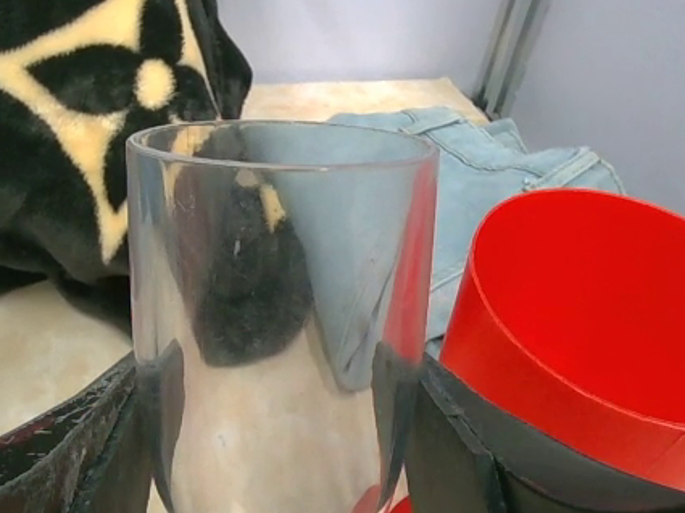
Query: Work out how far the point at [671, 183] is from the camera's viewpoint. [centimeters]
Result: It's roughly 49.4 centimeters from the lens.
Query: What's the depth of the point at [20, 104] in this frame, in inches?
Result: That's 10.6 inches.
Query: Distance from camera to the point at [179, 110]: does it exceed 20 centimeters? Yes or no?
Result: yes
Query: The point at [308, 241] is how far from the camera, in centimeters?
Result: It's about 8.6 centimeters away.
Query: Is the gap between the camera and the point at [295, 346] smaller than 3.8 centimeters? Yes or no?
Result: no
